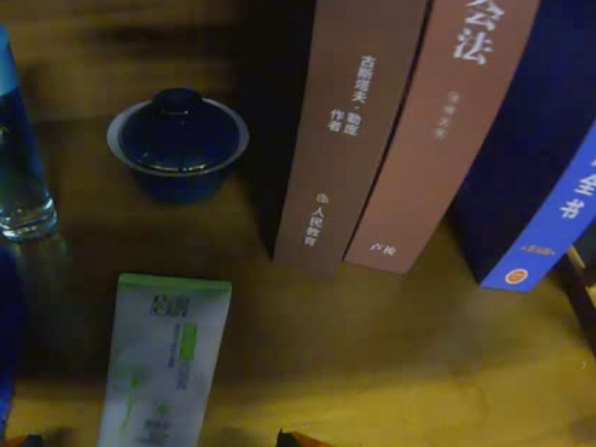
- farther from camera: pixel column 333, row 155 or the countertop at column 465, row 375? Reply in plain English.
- The countertop at column 465, row 375 is farther.
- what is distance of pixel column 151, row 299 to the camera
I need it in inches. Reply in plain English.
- That's 8.5in.
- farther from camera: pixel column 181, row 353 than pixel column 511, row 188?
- nope
